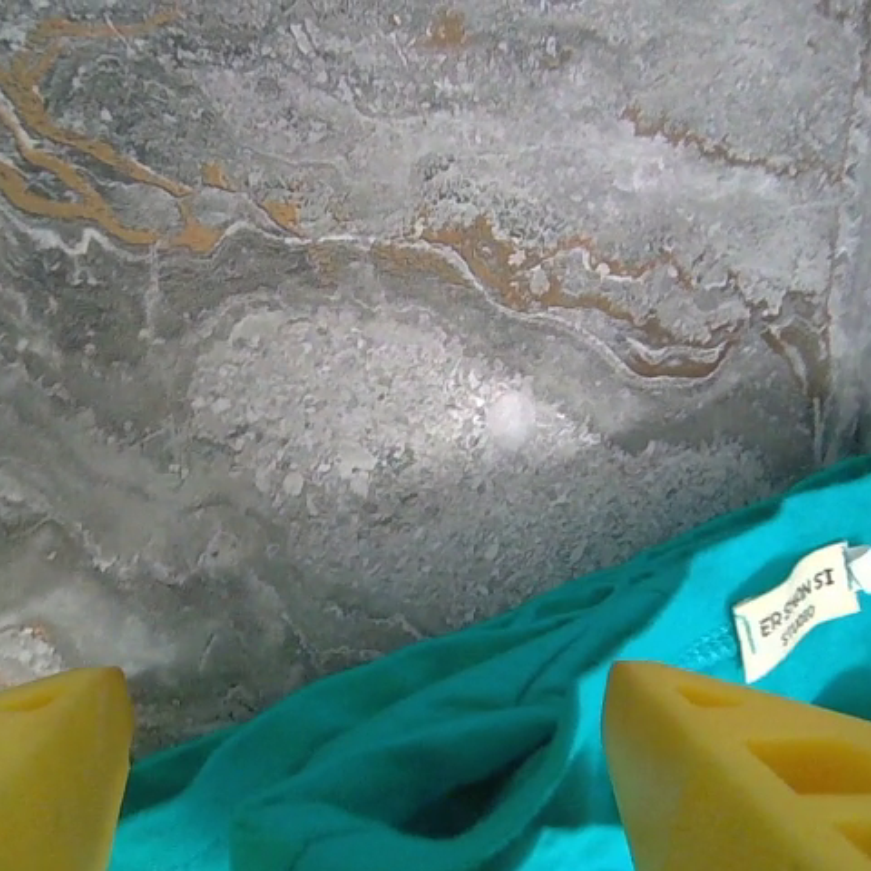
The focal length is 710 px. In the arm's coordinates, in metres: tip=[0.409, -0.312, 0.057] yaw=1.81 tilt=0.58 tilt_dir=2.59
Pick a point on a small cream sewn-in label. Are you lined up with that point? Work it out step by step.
Small cream sewn-in label: pixel (819, 594)
Spot straight below the gripper: (275, 623)
Offset right in the picture ≈ 0.110 m
Offset up in the picture ≈ 0.000 m
Picture right, in the arm's axes = (cos(yaw), sin(yaw)) = (cos(1.81), sin(1.81)) = (-0.237, 0.972)
Picture up, in the arm's axes = (-sin(yaw), cos(yaw)) = (-0.972, -0.237)
Move = offset right · picture right + offset up · picture up = 0.110 · (-0.237, 0.972) + 0.000 · (-0.972, -0.237) = (-0.026, 0.107) m
Target = tip + move = (0.409, -0.312) + (-0.026, 0.107) = (0.383, -0.205) m
Distance to move = √((-0.026)² + 0.107²) = 0.110 m
Lined up (within 0.02 m)? 0.110 ≥ 0.02, so no
